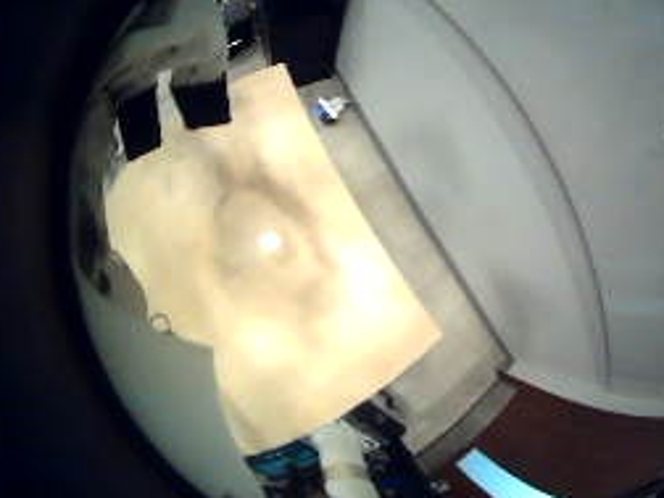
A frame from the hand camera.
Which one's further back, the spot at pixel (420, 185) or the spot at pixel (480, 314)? The spot at pixel (480, 314).
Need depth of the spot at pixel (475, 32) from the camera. 21.9 cm.
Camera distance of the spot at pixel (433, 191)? 83.9 cm.
